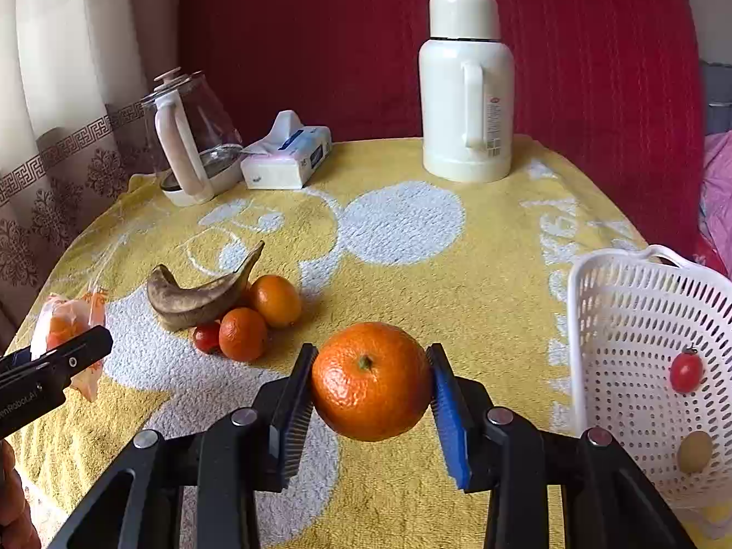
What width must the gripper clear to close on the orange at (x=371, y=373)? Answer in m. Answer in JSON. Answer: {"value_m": 0.037}
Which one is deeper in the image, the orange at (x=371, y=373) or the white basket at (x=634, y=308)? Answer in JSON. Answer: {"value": "white basket"}
